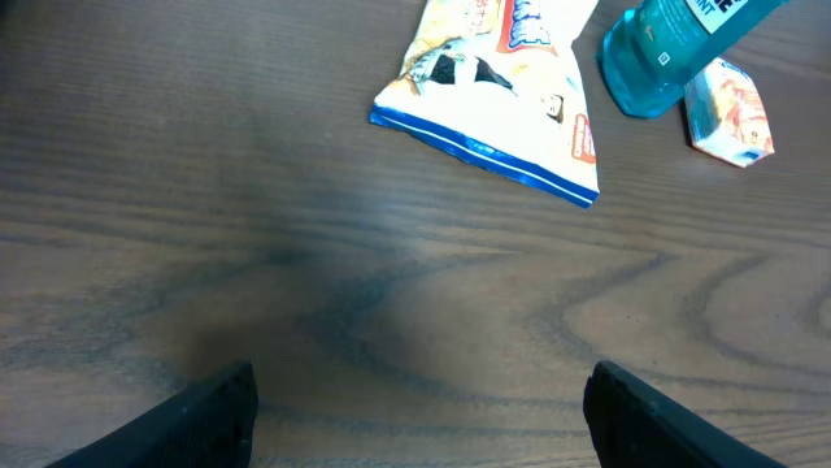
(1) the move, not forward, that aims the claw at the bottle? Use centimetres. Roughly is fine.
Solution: right: 16 centimeters / up: 7 centimeters
